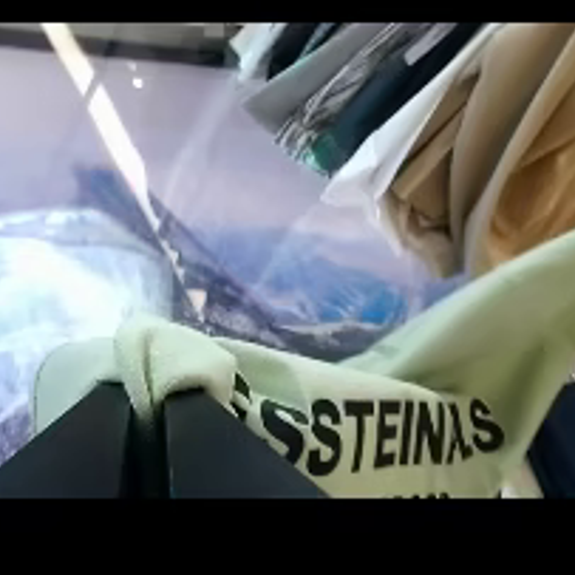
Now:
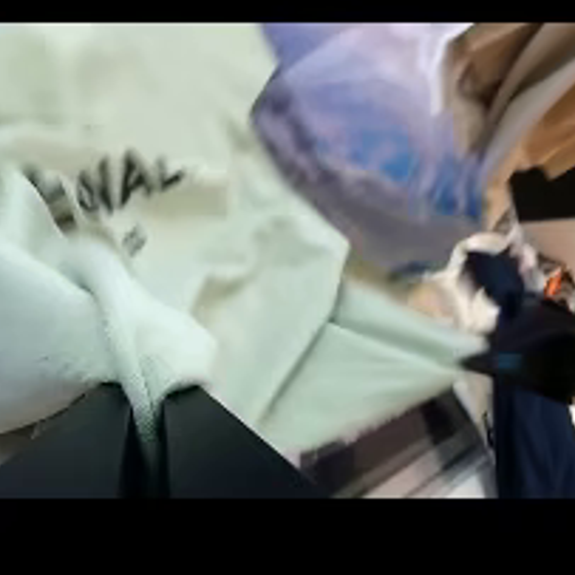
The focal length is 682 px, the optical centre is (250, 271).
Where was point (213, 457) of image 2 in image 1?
on the gripper
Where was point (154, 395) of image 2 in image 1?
moved
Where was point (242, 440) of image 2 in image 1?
on the gripper
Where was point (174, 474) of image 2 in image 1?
on the gripper
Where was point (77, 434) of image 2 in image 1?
on the gripper
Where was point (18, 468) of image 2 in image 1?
on the gripper
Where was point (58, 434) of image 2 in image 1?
on the gripper
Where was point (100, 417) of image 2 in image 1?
on the gripper
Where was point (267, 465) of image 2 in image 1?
on the gripper
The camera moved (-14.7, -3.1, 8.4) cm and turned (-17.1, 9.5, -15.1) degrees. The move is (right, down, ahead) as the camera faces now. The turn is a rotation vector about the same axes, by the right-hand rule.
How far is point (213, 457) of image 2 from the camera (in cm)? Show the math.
In image 1: it moves with the camera, so can't triangulate
Estimated depth ≈ 11.1 cm
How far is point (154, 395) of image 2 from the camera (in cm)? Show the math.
In image 1: it moved, so can't triangulate
Estimated depth ≈ 13.1 cm
